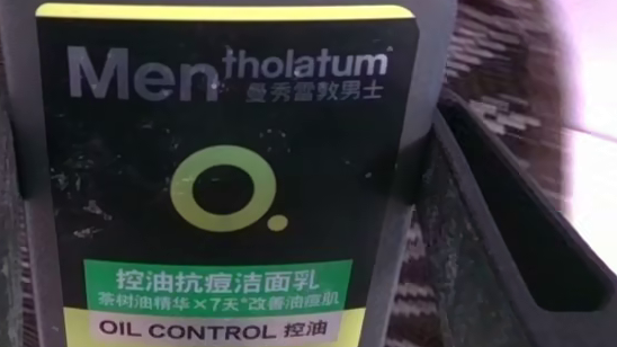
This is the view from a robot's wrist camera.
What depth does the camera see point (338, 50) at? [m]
0.109
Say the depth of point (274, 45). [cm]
10.7
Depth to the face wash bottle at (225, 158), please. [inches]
4.5
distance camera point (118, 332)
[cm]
13.1
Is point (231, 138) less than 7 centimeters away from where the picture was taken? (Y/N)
N
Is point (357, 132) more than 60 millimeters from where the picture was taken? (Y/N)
Y
